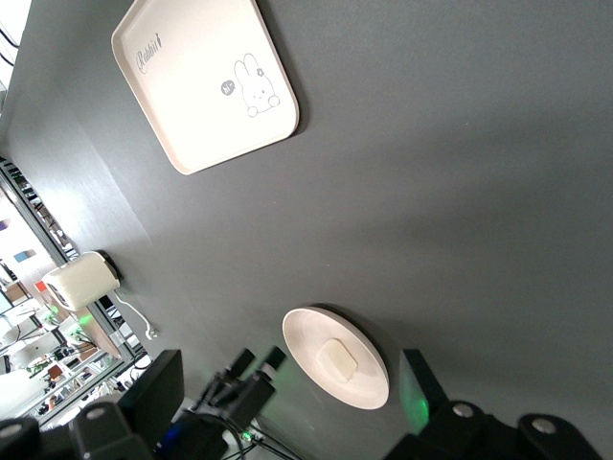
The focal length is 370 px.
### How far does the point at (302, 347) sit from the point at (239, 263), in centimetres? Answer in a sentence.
Measured point to point, the point at (239, 263) and the point at (302, 347) are 18.1 cm apart.

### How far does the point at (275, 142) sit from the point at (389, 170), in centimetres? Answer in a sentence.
Measured point to point, the point at (389, 170) and the point at (275, 142) are 14.4 cm apart.

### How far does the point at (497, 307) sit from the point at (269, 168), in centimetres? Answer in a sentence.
Measured point to point, the point at (269, 168) and the point at (497, 307) are 30.6 cm apart.

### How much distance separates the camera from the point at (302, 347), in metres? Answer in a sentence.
In camera coordinates, the point at (302, 347) has a depth of 0.634 m.

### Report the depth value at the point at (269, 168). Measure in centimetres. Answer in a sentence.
The point at (269, 168) sits 47.6 cm from the camera.

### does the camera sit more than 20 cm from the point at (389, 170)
yes

